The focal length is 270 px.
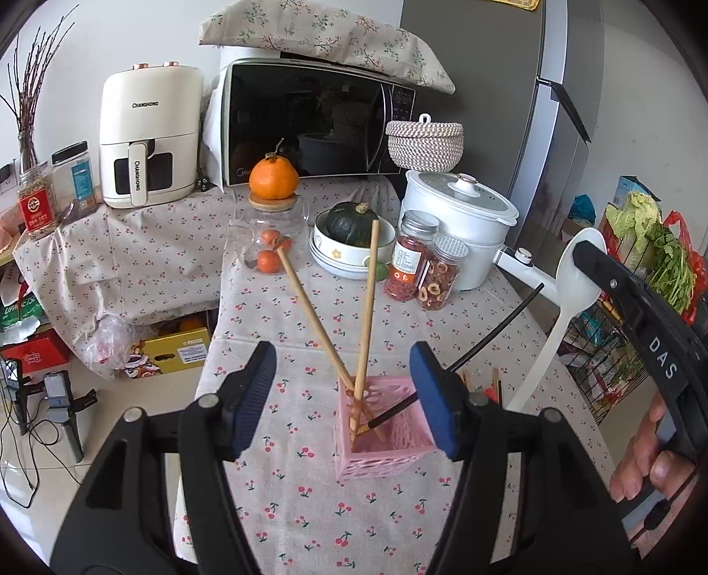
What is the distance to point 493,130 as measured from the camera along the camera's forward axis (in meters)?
0.57

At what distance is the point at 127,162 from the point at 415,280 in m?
0.57

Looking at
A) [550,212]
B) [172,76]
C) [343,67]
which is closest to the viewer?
[172,76]

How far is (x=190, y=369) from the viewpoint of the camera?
1.972 feet

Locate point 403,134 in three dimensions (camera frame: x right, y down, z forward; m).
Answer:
(0.118, -0.275, 0.460)

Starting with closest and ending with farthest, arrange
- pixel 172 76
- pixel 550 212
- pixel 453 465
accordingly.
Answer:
pixel 453 465, pixel 172 76, pixel 550 212

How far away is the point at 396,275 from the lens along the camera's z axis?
438 millimetres

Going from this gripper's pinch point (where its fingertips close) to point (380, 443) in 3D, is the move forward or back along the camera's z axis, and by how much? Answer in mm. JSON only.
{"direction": "forward", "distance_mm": 123}

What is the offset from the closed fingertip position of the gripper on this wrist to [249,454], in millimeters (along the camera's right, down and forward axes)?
(-96, 149, 98)

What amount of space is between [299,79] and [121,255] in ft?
1.62

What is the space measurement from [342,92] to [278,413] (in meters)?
0.58

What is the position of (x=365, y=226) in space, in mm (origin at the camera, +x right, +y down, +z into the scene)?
(41, -90, 463)

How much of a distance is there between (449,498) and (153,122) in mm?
715

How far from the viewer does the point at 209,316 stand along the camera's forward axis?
2.022ft

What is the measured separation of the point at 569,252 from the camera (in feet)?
0.42

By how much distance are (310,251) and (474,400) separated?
0.44 meters

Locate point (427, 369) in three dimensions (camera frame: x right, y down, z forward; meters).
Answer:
(0.032, 0.034, 0.093)

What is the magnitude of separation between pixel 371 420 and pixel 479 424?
0.18m

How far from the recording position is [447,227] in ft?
1.37

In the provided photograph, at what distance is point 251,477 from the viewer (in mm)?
208

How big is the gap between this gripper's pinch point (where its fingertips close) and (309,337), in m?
0.25

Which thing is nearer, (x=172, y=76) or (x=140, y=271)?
(x=172, y=76)

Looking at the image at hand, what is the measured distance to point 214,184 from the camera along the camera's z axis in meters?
0.53

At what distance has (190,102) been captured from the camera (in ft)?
1.29

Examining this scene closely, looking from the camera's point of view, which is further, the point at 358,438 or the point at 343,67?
the point at 343,67

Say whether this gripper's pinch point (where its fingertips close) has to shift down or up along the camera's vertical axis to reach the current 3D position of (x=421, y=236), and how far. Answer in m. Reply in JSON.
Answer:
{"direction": "up", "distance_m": 0.096}

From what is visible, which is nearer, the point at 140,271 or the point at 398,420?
the point at 398,420
